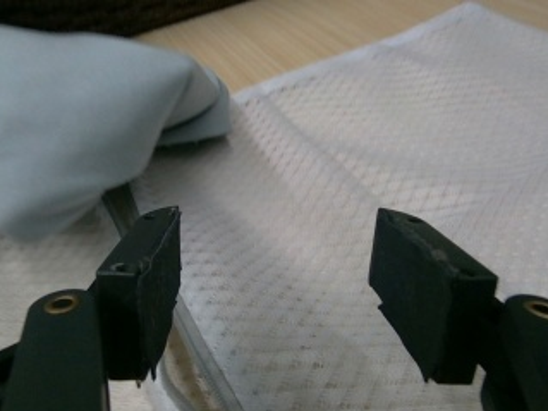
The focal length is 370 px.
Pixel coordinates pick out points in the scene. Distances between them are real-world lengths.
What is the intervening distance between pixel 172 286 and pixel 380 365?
0.282ft

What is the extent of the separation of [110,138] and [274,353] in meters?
0.10

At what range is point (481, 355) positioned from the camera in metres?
0.07

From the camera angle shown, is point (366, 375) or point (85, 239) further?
point (85, 239)

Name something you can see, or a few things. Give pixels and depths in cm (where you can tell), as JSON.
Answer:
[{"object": "garment", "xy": [40, 129], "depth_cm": 13.2}, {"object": "mesh bag", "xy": [435, 129]}]

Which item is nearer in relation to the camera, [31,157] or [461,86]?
[31,157]

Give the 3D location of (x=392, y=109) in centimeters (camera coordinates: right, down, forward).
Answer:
(7.0, -5.7, 22.9)

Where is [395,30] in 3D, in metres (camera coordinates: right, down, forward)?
(0.092, -0.133, 0.292)

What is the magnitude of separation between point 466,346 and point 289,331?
79mm

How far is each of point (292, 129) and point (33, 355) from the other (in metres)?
0.19

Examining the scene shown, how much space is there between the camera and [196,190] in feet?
0.62

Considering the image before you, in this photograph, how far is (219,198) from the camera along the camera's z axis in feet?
0.61

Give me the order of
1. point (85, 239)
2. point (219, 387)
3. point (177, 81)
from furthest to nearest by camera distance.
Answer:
1. point (85, 239)
2. point (177, 81)
3. point (219, 387)

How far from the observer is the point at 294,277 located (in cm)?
15.8

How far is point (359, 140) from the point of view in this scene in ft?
0.70

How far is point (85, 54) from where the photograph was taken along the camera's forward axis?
0.466 ft

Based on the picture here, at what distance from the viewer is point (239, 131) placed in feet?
0.72

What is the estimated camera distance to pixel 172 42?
296 mm
